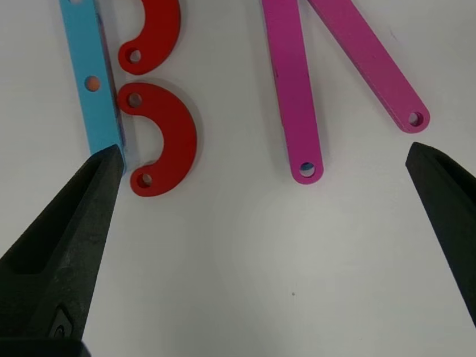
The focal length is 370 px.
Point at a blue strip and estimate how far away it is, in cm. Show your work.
Position in the image: (90, 70)
Opposite edges: (74, 72), (109, 65)
Span in pixels = sqrt((109 - 74)**2 + (72 - 65)**2) = 36 px
Actual span ~ 2.2 cm
Depth = focal length * actual span / span in pixels = 370 * 2.2 / 36 = 22.6 cm
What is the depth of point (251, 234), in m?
0.243
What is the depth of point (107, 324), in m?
0.258
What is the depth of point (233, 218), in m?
0.242
